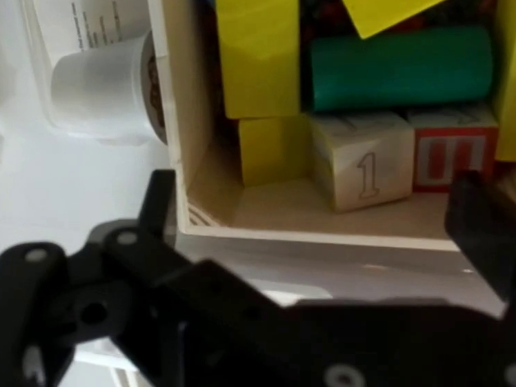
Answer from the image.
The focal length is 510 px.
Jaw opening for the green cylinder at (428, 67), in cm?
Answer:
2.6 cm.
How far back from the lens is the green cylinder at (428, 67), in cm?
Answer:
17.7 cm.
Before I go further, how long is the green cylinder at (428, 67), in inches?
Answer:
2.4 in.
